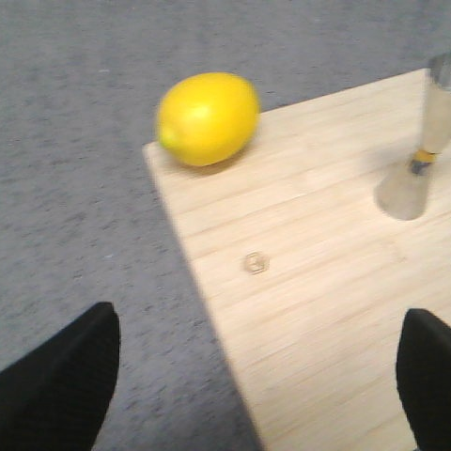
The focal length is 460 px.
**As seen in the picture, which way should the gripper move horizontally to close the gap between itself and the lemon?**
left

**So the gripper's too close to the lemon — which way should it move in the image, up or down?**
down

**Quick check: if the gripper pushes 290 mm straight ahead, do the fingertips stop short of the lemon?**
nope

